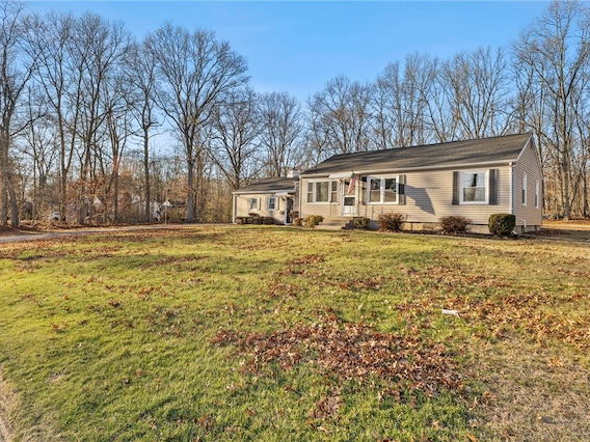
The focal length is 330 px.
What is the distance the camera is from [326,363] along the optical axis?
3.57 metres

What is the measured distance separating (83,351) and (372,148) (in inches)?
1378

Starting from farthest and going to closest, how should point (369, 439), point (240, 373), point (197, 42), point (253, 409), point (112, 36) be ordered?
1. point (197, 42)
2. point (112, 36)
3. point (240, 373)
4. point (253, 409)
5. point (369, 439)

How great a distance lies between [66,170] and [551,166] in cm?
4351

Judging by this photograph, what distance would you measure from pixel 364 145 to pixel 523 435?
3566 cm

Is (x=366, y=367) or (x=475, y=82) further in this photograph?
(x=475, y=82)

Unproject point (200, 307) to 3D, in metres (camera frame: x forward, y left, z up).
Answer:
(5.43, 1.52, -1.41)

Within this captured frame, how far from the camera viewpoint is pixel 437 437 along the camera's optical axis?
8.10ft

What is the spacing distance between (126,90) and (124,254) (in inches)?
941

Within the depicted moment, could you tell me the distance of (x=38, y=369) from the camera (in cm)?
397

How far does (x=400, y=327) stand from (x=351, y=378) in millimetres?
1332

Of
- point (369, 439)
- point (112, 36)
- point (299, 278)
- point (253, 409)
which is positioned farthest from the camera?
point (112, 36)

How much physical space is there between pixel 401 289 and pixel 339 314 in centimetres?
151

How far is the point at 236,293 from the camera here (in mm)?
5987

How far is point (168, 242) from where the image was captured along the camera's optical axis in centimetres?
1267

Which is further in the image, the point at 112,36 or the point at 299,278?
the point at 112,36

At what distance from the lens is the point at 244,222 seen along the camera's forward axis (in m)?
27.3

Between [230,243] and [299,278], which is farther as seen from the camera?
[230,243]

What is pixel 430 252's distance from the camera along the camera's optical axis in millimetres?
8597

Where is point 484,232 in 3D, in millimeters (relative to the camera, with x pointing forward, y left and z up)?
(13641, -8047, -505)

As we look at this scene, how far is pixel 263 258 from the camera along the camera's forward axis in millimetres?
8675

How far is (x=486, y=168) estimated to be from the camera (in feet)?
45.1

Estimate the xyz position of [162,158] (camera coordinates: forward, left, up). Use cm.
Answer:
(3546, 1394, 665)
